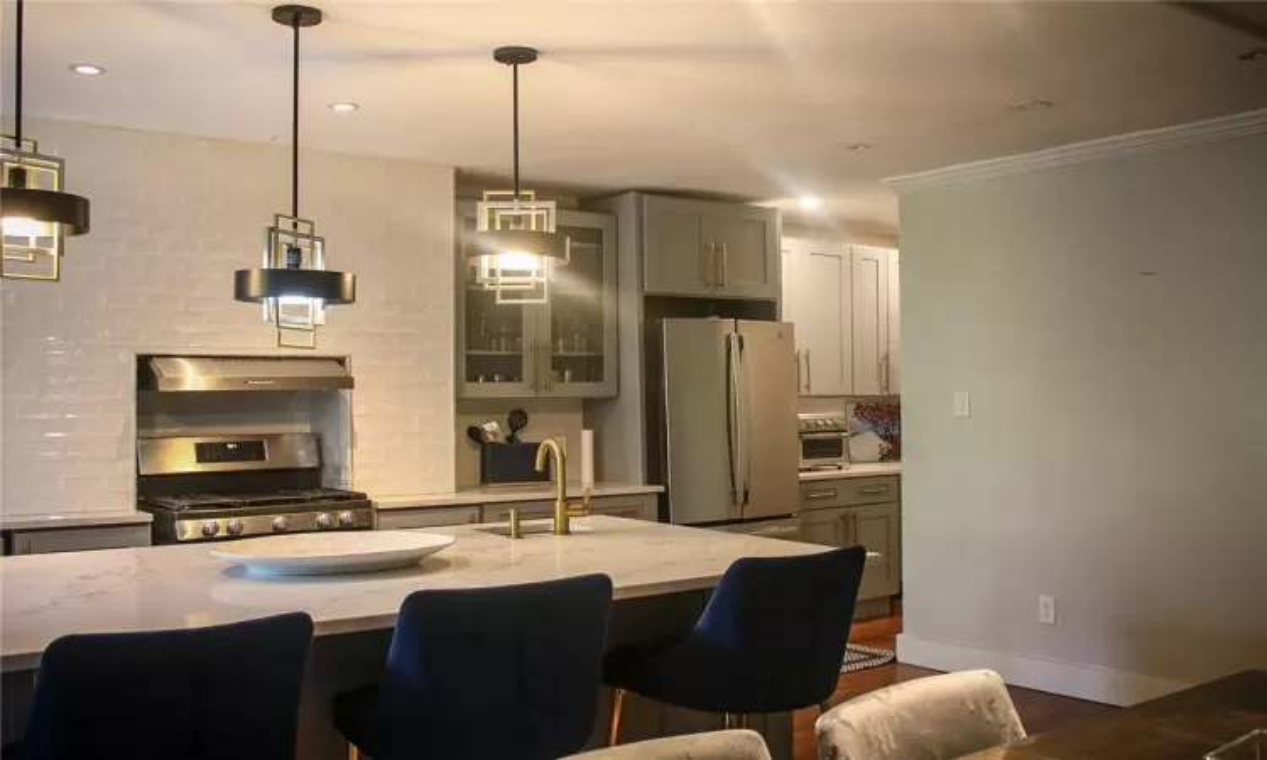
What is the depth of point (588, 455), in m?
3.997
